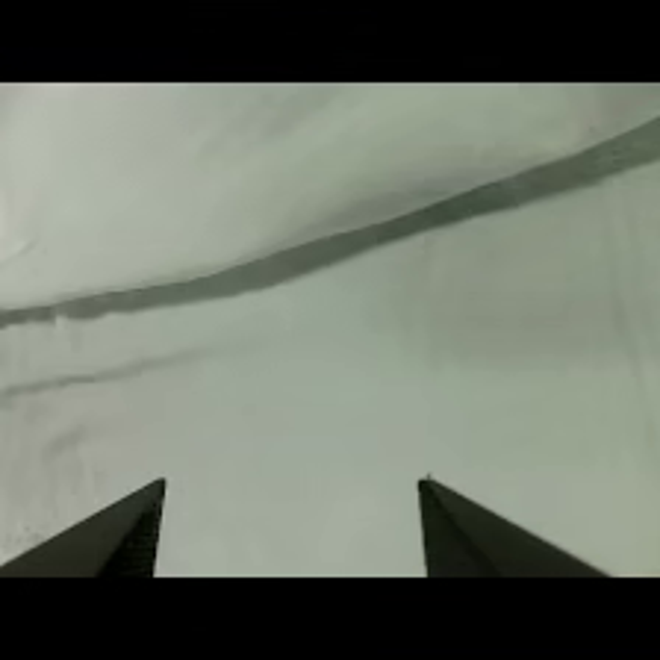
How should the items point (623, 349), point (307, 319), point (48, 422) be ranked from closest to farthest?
point (623, 349), point (307, 319), point (48, 422)

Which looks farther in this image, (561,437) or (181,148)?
(181,148)

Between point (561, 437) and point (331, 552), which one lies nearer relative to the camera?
point (561, 437)

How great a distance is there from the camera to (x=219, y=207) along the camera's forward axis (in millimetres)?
304

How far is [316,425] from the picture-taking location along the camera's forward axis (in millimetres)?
289

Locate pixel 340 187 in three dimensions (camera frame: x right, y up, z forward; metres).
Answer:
(0.020, 0.069, 0.257)

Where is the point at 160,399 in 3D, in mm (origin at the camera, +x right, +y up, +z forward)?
(-68, -17, 362)

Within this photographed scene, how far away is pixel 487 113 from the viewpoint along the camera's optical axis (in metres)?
0.213

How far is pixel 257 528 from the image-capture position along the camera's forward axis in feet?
1.074

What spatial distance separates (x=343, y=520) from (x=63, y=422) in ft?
0.751

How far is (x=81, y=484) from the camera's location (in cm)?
44.0

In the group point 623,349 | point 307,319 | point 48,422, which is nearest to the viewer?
point 623,349

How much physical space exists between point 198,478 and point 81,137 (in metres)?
0.192

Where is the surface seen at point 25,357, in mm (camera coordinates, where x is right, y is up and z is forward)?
(-176, 6, 455)

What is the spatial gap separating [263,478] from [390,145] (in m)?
0.160

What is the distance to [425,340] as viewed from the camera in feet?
0.799

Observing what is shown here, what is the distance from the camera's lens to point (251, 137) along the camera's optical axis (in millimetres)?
282

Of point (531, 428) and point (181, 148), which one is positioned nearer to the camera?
point (531, 428)

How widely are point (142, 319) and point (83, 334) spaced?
2.42 inches

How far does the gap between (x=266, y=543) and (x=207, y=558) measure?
51mm

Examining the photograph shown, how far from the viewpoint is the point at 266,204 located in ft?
0.934

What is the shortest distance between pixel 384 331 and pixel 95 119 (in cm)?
20.0

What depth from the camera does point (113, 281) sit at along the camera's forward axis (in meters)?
0.369
